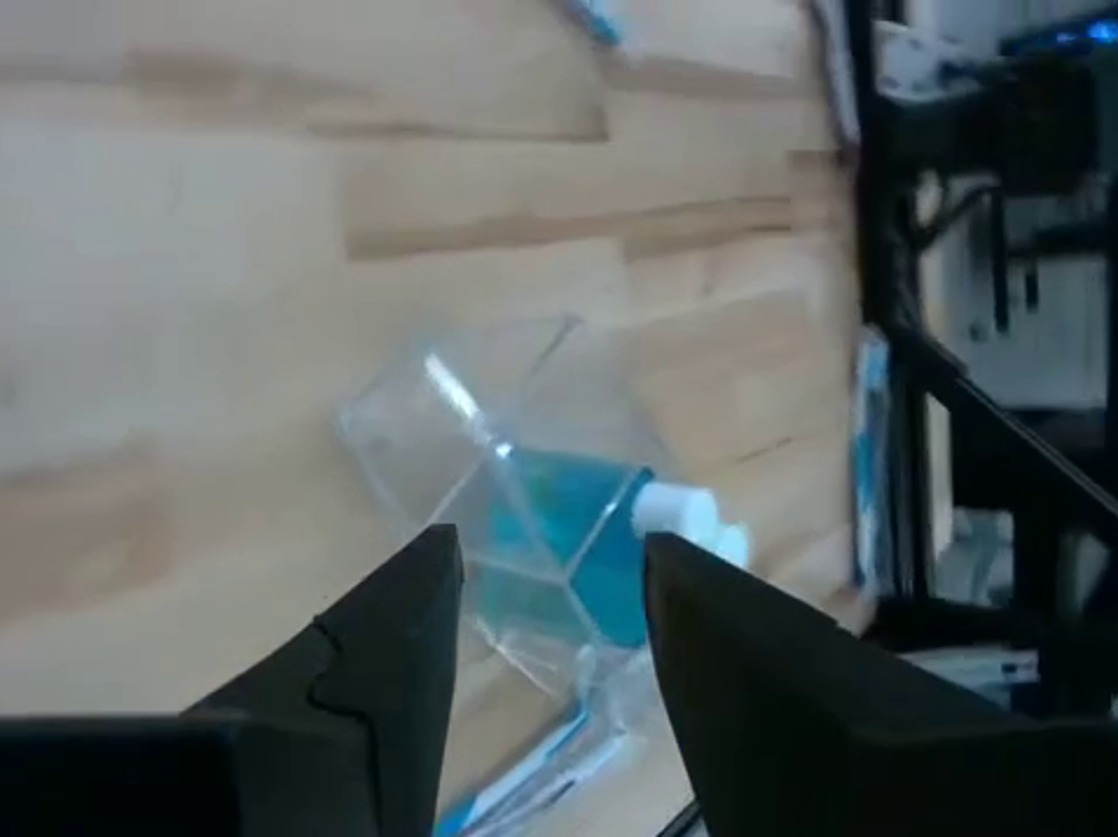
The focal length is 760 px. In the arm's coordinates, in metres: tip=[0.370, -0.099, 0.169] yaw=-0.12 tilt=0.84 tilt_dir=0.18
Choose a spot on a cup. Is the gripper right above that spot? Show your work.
Cup: pixel (513, 527)
Spot straight below the gripper: (115, 448)
Error right in the picture ~ 0.133 m
Error up in the picture ~ -0.041 m
Picture right, in the arm's axes = (cos(yaw), sin(yaw)) = (cos(-0.12), sin(-0.12)) = (0.993, -0.120)
Picture up, in the arm's axes = (-sin(yaw), cos(yaw)) = (0.120, 0.993)
Move = error right * picture right + error up * picture up = 0.133 * (0.993, -0.120) + (-0.041) * (0.120, 0.993) = (0.127, -0.057) m
Goal = tip + move = (0.370, -0.099) + (0.127, -0.057) = (0.497, -0.156) m
Length of the move = sqrt(0.127**2 + (-0.057)**2) = 0.139 m
Lined up (within 0.02 m)? 0.139 >= 0.02, so no
